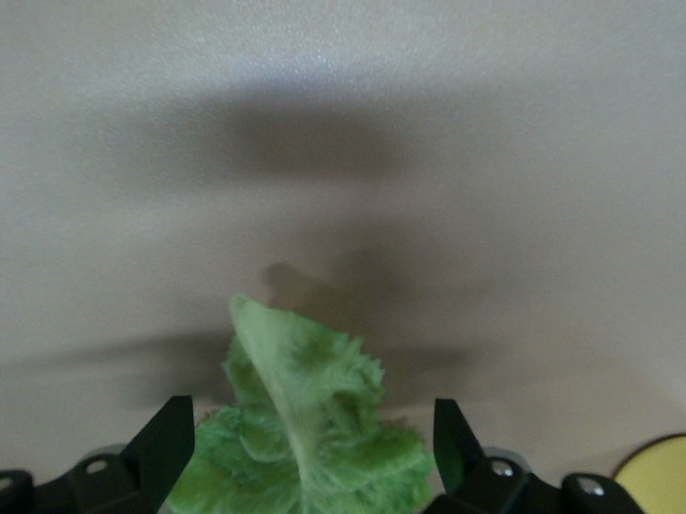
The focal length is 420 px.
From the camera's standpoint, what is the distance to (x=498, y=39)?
0.133 metres

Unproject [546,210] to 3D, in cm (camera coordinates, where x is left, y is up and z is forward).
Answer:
(-7.4, 1.8, 15.3)

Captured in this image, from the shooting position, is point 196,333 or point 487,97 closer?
point 487,97

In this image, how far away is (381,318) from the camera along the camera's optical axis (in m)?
0.165

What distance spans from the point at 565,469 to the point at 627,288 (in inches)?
3.75

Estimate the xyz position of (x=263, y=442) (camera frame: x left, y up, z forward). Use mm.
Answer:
(31, -69, 153)

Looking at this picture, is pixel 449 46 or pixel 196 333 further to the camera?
pixel 196 333

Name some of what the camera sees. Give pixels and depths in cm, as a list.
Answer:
- leaf (306, 439): 14.7 cm

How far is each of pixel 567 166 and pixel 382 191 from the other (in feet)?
0.221

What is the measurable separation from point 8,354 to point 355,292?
13.8 centimetres

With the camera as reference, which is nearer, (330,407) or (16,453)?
(330,407)

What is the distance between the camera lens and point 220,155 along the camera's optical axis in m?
0.141

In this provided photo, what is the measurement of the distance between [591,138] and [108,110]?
0.164 meters

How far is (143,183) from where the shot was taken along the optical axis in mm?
142

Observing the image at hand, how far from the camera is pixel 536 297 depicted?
0.165 meters

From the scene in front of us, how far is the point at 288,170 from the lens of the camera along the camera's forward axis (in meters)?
0.143

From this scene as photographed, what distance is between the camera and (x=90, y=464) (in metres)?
0.104

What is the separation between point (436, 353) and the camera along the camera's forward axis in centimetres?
17.2
